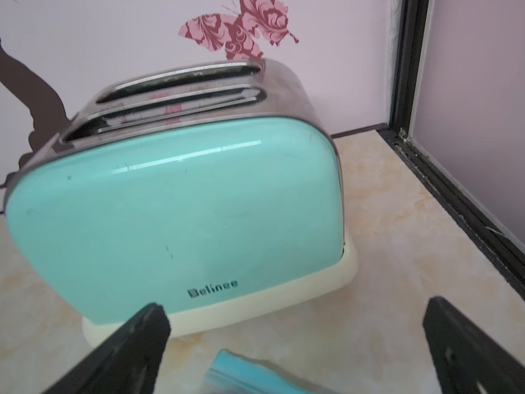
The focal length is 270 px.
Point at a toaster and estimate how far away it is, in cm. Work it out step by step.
Location: (170, 215)
Edge pixels: (14, 241), (340, 163)
Size in pixels = √((340 - 14)² + (241 - 163)²) = 335 px
Real size ≈ 23.9 cm
Depth = focal length × real size / size in pixels = 270 × 23.9 / 335 = 19.3 cm
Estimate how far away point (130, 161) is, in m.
0.178
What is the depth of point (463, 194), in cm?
42.5
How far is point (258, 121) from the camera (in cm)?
18.8
